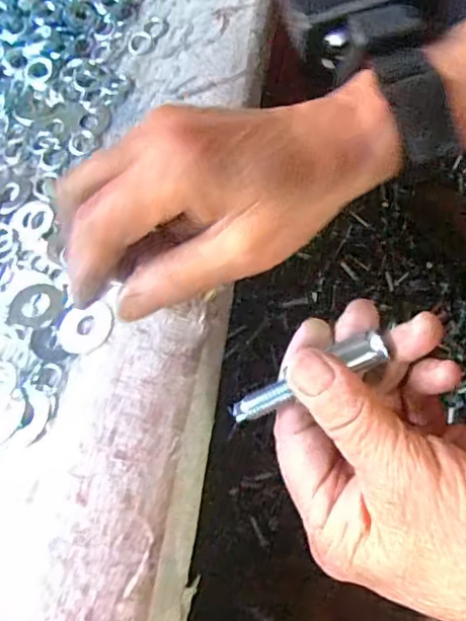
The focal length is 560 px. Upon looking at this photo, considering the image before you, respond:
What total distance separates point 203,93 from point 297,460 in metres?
0.18

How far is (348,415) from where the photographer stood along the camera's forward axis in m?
0.20

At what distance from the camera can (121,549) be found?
0.24m

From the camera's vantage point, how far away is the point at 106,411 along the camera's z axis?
252 mm

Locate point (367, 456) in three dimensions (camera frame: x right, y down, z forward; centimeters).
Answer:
(4.5, 4.5, 19.0)

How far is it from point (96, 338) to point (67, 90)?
0.14 metres

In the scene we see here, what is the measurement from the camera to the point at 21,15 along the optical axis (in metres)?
0.32

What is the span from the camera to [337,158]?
8.13 inches

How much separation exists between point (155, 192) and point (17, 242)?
4.82 inches

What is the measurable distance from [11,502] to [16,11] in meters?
0.25

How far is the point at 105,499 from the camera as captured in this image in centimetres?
24.3

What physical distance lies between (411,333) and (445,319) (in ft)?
1.50

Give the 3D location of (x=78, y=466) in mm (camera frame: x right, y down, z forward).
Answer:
(-54, 55, 248)

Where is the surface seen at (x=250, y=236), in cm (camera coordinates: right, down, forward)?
(0.7, -2.8, 20.5)

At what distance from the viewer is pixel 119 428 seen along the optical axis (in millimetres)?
250

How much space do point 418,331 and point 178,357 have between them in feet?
0.34

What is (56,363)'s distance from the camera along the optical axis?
0.27m

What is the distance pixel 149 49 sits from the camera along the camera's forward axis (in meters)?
0.31
